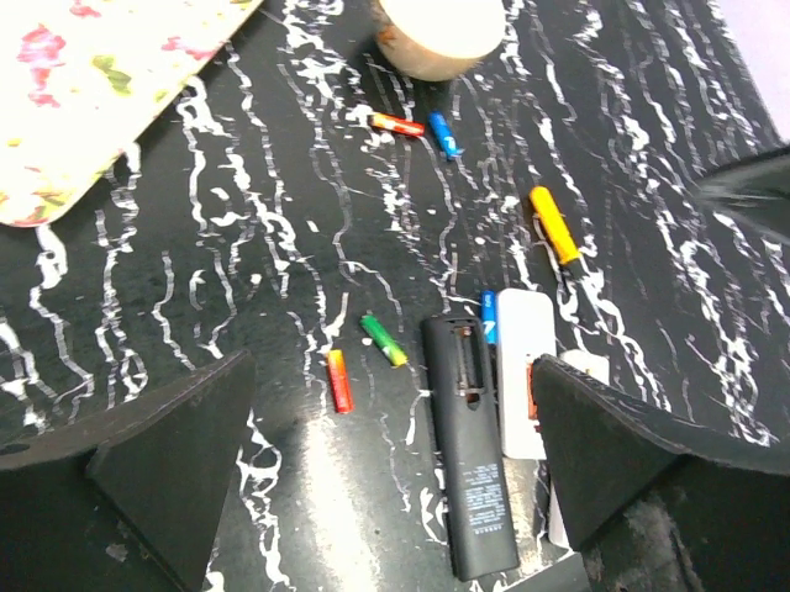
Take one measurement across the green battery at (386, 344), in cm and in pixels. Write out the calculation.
True size ≈ 4.5 cm
Endpoints: (364, 316), (403, 365)
Size in the image = √((403 − 364)² + (365 − 316)²) = 63 px
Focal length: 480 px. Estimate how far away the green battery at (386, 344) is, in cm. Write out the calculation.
Depth = focal length × true size / size in the image = 480 × 4.5 / 63 = 34.3 cm
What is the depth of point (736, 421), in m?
0.46
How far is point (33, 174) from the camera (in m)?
0.30
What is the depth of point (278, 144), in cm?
37.1
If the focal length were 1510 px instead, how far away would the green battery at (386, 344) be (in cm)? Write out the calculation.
Depth = focal length × true size / size in the image = 1510 × 4.5 / 63 = 107.9 cm
